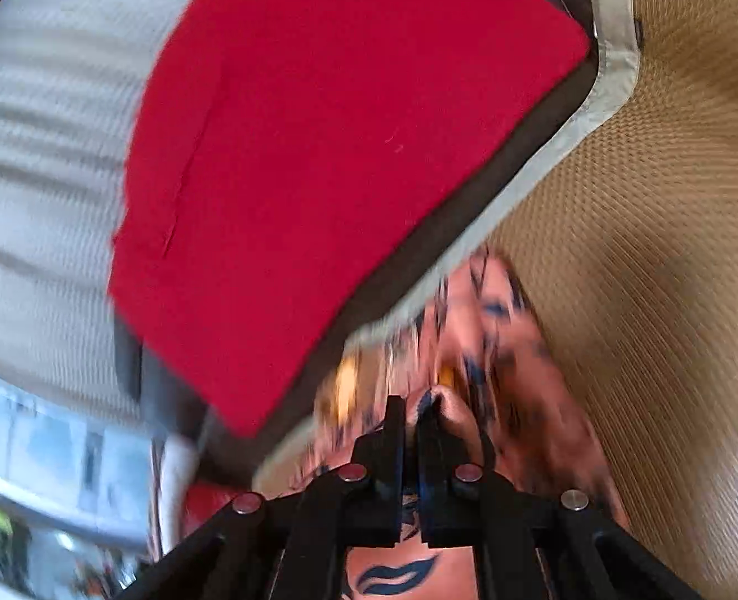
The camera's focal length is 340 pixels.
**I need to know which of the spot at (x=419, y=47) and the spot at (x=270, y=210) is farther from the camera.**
the spot at (x=270, y=210)

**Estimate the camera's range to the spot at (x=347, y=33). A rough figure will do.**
314 mm

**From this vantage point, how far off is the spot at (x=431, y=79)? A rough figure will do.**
313 mm

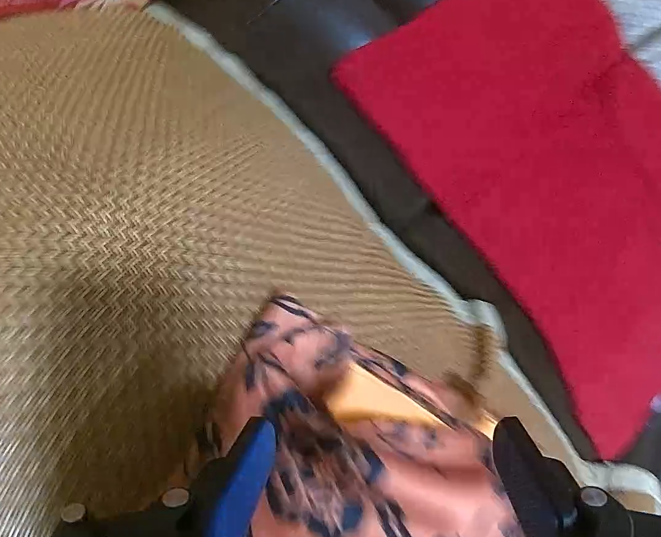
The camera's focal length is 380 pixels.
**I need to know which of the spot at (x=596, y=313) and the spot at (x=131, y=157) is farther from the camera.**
the spot at (x=596, y=313)

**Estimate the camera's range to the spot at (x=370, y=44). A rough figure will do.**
428 mm

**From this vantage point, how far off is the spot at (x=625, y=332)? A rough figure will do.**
538 mm

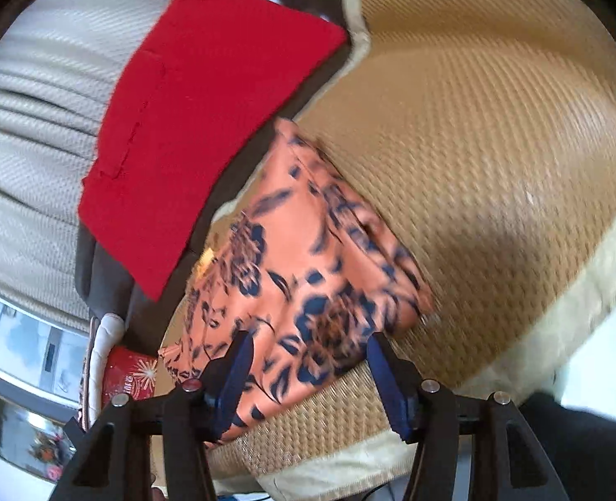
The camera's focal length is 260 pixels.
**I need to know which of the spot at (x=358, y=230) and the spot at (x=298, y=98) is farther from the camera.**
the spot at (x=298, y=98)

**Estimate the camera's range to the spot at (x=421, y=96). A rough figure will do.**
253 mm

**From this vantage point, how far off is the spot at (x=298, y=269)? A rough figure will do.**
197 mm

